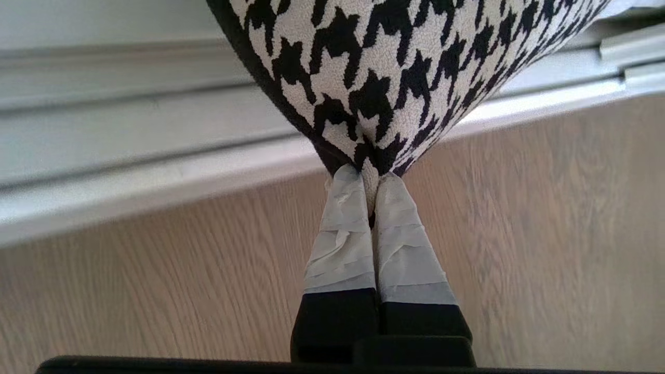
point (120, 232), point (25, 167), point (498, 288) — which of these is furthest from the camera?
point (498, 288)

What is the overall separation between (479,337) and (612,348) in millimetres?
404

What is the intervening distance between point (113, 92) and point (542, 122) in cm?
52.9

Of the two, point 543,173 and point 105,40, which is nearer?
point 105,40

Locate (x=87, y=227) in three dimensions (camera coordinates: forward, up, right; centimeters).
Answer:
(25.9, -2.8, -19.0)

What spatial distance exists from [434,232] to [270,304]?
0.711ft

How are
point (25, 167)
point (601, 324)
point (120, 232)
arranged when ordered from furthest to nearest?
point (601, 324)
point (120, 232)
point (25, 167)

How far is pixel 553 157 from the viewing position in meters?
0.513

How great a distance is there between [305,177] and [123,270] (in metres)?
0.175

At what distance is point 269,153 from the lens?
24.9 centimetres

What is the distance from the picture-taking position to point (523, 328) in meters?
0.528

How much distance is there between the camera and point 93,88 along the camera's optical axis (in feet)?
0.642

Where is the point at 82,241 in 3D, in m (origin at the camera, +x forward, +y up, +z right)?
(0.258, -0.038, -0.194)

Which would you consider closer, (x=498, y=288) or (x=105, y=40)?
(x=105, y=40)

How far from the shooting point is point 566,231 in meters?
0.551

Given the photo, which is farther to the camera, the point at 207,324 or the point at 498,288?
the point at 498,288

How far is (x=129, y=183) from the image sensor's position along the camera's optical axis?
0.211 m

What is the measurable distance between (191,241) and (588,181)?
62.2cm

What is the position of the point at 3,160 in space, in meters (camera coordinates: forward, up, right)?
(0.182, 0.017, -0.179)

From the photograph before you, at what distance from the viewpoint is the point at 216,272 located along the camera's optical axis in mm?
307

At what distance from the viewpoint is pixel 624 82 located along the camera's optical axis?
44.2 centimetres

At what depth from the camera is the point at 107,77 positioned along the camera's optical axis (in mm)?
198

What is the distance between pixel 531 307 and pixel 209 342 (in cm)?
48.5
